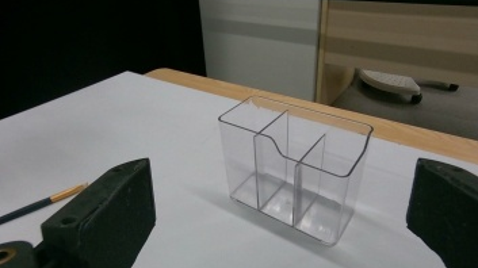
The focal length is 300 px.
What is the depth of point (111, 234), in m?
0.069
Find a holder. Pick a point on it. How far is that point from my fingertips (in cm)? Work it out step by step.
Where the fingertips would meet: at (277, 169), depth ≈ 11.2 cm
Holder: at (293, 168), depth ≈ 24.4 cm
Forward = object depth − fingertip depth = 24.4 − 11.2 = 13.2 cm
Right of the fingertips ≈ 2.4 cm
Down from the fingertips ≈ 0.7 cm
Straight-line distance = √(forward² + right² + down²) = √(13.2² + 2.4² + 0.7²) = 13.4 cm
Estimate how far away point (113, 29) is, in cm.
142.6
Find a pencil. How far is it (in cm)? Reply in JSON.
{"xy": [29, 209], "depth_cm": 32.4}
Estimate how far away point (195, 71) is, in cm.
165.4
